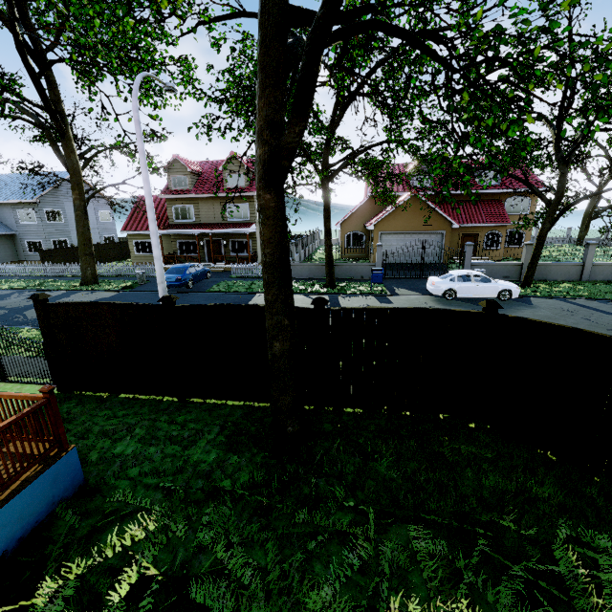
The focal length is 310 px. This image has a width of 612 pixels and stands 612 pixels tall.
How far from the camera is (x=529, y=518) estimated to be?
4.46 meters

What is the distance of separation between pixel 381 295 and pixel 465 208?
55.3ft

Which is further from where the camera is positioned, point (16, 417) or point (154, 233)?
point (154, 233)

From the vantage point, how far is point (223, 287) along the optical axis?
20.1 metres

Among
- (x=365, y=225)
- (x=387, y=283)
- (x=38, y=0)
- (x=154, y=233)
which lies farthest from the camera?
(x=365, y=225)

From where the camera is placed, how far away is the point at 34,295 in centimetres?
720

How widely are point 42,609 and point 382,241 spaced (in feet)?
83.3

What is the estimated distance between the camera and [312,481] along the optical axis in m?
5.03

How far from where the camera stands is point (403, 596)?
3.47m

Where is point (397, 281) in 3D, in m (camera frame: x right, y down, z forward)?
(6.22, -1.66, 20.84)

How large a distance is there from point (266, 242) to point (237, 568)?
4.37 metres

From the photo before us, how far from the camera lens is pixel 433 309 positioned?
6082mm

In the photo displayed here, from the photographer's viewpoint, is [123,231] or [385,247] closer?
[385,247]

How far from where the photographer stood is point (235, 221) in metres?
26.6

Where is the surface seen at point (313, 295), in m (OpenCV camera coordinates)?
(0.42, -0.59, 18.03)

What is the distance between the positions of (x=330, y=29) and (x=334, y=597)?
22.1ft

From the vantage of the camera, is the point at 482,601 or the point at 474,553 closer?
the point at 482,601

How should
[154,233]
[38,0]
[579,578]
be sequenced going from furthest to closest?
1. [154,233]
2. [38,0]
3. [579,578]

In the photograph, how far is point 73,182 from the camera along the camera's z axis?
19.8 meters

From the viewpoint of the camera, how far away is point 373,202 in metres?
30.1

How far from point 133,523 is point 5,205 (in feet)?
132

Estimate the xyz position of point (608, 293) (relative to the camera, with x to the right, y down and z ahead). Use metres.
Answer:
(16.71, -0.71, 16.89)

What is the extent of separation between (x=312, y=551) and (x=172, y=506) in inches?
87.0
